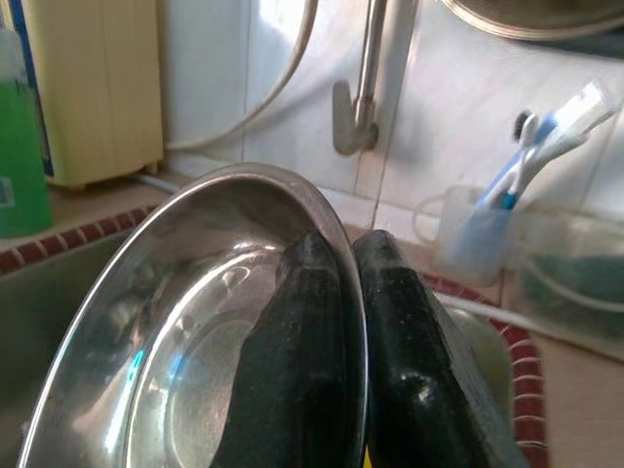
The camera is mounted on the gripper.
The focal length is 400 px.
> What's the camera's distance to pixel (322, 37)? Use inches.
I'd say 16.4 inches.
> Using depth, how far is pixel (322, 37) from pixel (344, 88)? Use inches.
That's roughly 3.9 inches.
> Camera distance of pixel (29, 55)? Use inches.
Looks like 14.2 inches.
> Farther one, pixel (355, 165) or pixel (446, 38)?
Pixel (355, 165) is more distant.
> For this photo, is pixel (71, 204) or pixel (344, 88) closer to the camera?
Pretty sure it's pixel (344, 88).
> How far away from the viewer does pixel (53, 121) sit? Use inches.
15.0 inches, roughly.
